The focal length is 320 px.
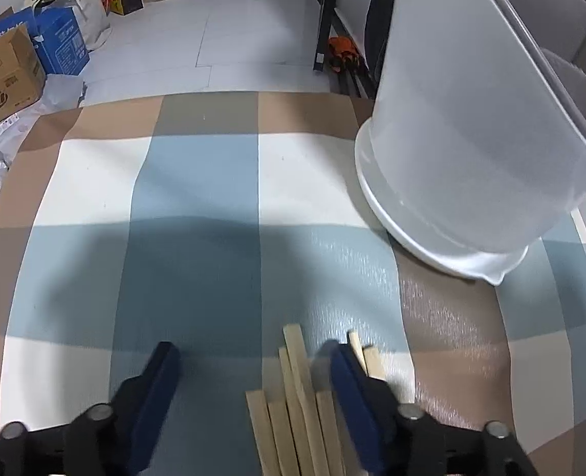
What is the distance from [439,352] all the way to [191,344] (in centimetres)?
10.9

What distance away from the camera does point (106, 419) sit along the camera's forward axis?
6.0cm

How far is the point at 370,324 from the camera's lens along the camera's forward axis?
0.129 meters

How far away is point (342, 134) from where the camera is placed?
7.26 inches

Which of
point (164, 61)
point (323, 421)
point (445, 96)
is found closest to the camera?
point (445, 96)

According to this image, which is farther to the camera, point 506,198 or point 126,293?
point 126,293

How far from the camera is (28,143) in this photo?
0.520 ft

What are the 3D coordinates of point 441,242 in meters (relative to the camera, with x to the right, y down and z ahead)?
(0.066, 0.001, 0.128)

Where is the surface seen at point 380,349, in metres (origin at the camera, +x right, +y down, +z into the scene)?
(0.038, 0.046, 0.124)

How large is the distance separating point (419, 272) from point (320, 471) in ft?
0.326

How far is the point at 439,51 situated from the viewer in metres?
0.077

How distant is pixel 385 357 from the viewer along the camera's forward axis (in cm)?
12.2

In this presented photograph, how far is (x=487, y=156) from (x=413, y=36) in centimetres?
4.6

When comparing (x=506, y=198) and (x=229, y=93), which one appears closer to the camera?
(x=506, y=198)

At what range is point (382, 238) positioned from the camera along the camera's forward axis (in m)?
0.151

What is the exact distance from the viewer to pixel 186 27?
3.476 ft

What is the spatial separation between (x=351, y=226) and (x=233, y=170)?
66 millimetres
